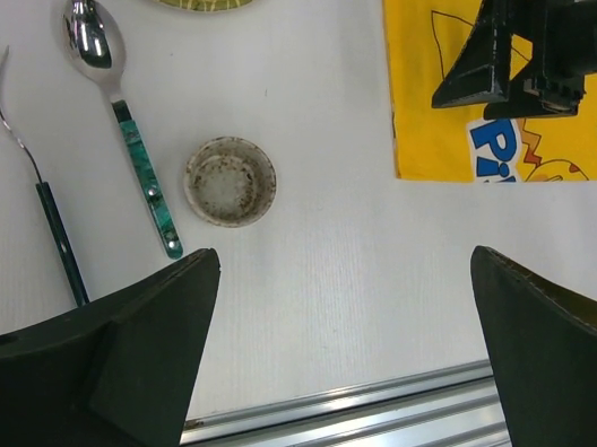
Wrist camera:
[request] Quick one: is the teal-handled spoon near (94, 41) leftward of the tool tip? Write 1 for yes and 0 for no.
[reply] 1
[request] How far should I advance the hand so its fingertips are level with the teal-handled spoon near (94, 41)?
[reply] Approx. 8.5 inches.
